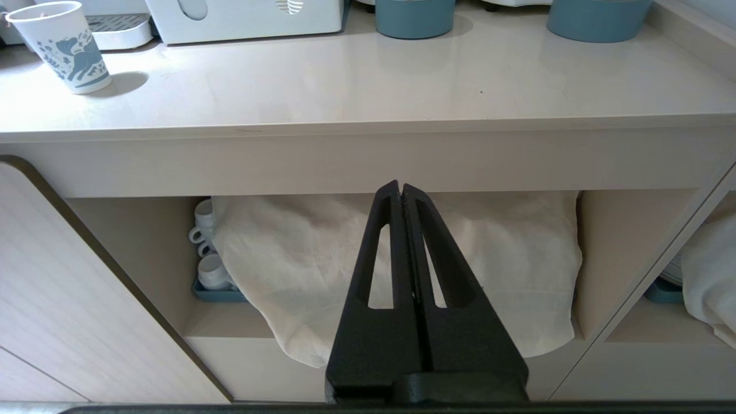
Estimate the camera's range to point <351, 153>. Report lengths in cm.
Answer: 41.5 cm
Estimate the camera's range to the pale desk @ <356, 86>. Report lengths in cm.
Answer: 44.6 cm
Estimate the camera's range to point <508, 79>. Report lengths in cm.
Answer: 43.6 cm
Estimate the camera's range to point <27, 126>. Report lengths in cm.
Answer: 42.4 cm
